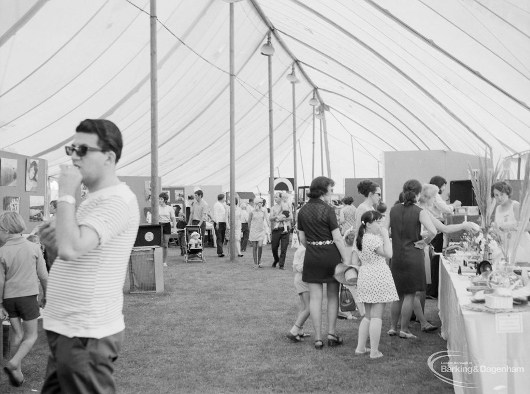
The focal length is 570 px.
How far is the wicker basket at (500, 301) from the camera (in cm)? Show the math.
Edge pixels: (485, 300), (513, 302)
Physical size ≈ 14.6 cm
Size in the image = √((513 - 485)² + (302 - 300)²) = 28 px
Distance = focal length × physical size / size in the image = 570 × 14.6 / 28 = 297.2 cm
